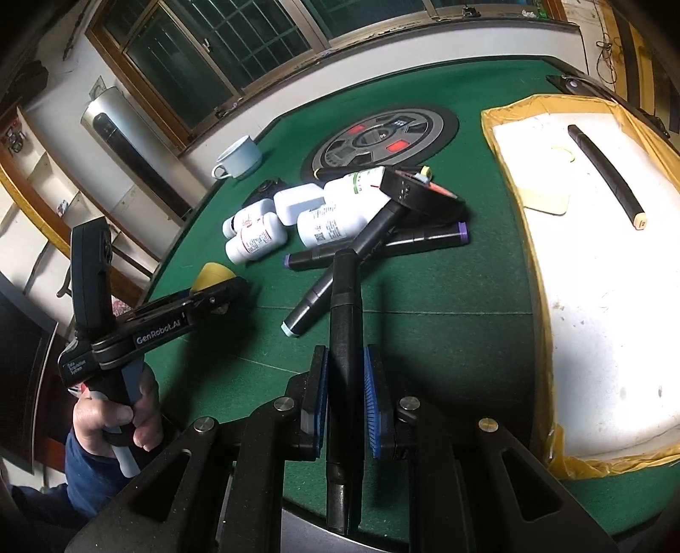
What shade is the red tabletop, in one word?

Green

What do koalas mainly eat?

Eucalyptus leaves

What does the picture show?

A gripper holds a black marker over a green table with white bottles, more markers, a mug and a white tray edged in yellow tape, while a hand holds another gripper at the left.

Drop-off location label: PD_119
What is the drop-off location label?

The drop-off location label is PD_119.

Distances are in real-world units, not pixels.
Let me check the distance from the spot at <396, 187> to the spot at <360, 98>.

Straight line: 485mm.

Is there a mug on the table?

Yes, there is.

